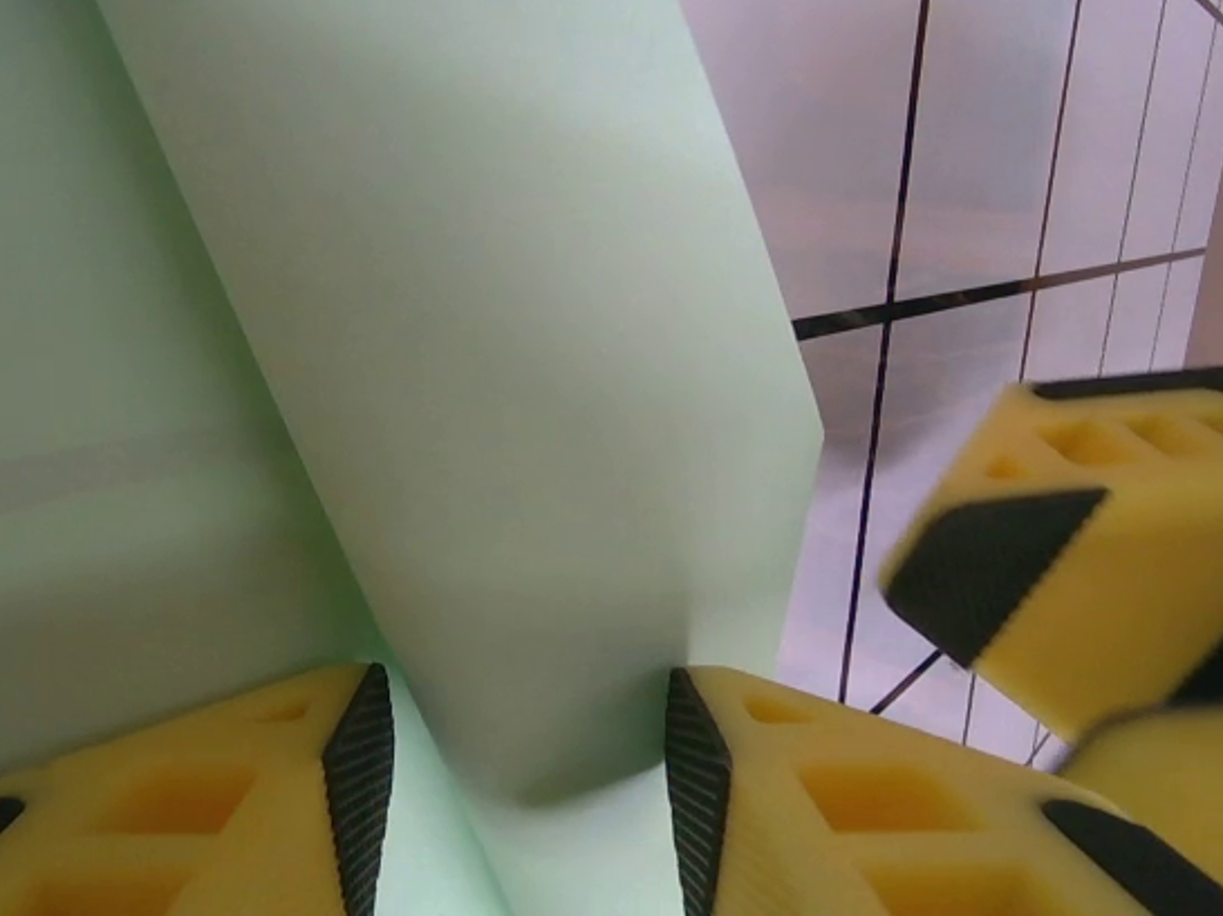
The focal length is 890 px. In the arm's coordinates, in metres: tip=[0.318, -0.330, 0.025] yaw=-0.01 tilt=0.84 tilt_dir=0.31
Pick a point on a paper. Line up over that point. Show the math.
Paper: pixel (366, 290)
Where the gripper would land: (528, 706)
Offset right in the image ≈ -0.016 m
Offset up in the image ≈ 0.046 m
Image right, in the arm's axes = (cos(yaw), sin(yaw)) = (cos(-0.01), sin(-0.01)) = (1.000, -0.010)
Image up, in the arm's axes = (-sin(yaw), cos(yaw)) = (0.010, 1.000)
Move = offset right × image right + offset up × image up = -0.016 × (1.000, -0.010) + 0.046 × (0.010, 1.000) = (-0.016, 0.046) m
Goal = tip + move = (0.318, -0.330) + (-0.016, 0.046) = (0.302, -0.284) m
Distance to move = √((-0.016)² + 0.046²) = 0.049 m
Lined up before moving (within 0.02 m)? 0.049 ≥ 0.02, so no
